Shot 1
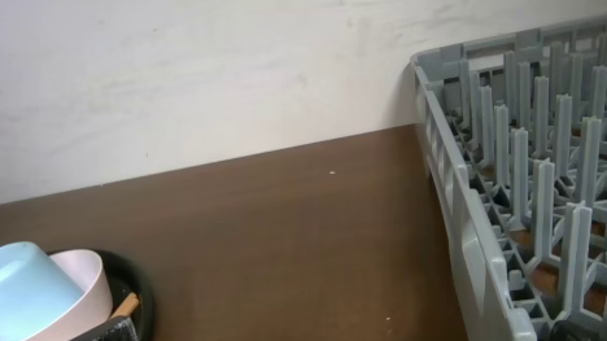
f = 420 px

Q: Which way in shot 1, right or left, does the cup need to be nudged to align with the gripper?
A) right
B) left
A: A) right
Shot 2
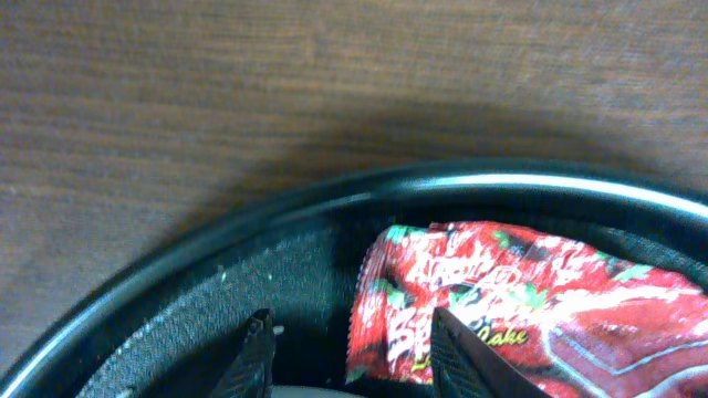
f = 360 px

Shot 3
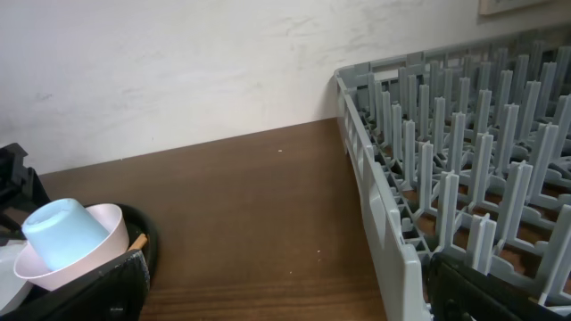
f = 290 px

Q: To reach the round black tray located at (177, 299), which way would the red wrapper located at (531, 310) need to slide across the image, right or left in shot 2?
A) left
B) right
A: A) left
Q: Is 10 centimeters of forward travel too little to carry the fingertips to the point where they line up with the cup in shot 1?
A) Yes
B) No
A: A) Yes
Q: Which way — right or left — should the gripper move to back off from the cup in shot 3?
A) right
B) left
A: A) right
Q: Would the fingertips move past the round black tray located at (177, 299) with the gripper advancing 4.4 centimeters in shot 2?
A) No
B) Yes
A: B) Yes
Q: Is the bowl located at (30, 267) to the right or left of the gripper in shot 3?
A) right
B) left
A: B) left
